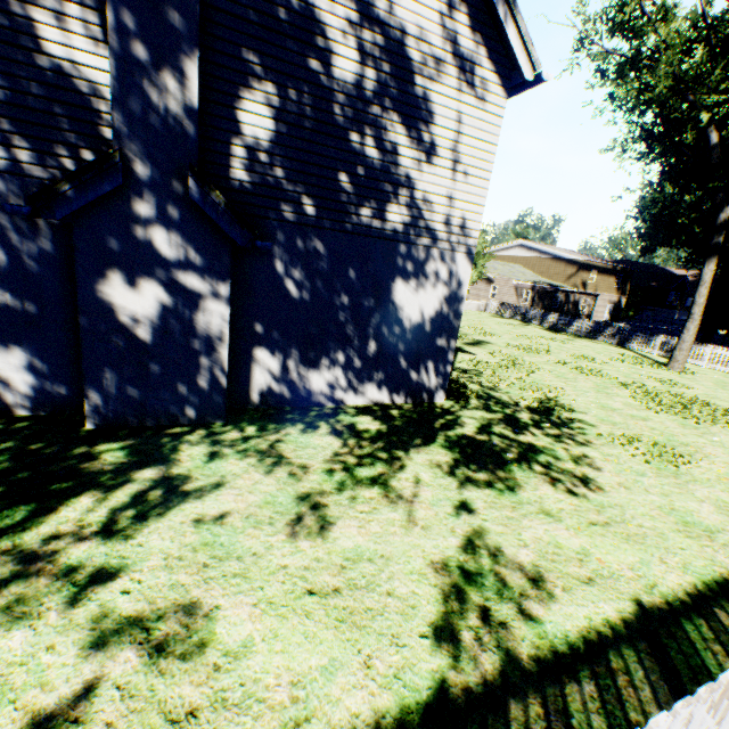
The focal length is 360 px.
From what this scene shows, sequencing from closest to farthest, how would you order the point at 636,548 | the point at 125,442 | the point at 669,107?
1. the point at 636,548
2. the point at 125,442
3. the point at 669,107

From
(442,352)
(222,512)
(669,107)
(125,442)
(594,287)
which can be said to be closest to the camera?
(222,512)

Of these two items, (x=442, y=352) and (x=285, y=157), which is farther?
(x=442, y=352)

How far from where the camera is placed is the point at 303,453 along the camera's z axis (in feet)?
19.0

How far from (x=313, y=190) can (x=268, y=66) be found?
183cm

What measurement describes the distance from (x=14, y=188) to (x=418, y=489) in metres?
6.97

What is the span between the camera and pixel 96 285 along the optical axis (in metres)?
5.14

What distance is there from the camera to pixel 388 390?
8.30m

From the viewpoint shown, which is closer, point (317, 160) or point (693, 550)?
point (693, 550)

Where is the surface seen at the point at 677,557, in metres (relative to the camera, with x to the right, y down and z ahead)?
(3.95, 2.44, 4.61)

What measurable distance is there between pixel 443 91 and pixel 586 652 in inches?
332

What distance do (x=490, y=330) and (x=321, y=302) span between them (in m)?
18.2

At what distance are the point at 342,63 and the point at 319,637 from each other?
7.83 m

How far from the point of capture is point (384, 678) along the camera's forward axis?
279cm

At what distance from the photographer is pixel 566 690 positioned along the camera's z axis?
114 inches

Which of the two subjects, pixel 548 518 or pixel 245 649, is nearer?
pixel 245 649

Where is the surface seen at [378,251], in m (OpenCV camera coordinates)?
(0.28, -2.25, 7.22)

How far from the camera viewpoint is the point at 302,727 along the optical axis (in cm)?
244

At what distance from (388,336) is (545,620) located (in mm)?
5489

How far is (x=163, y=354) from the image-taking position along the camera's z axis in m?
5.73

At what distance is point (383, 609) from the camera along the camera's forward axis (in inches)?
132

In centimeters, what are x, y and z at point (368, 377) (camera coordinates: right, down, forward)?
(9, 29, 800)

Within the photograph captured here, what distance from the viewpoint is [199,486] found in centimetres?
466
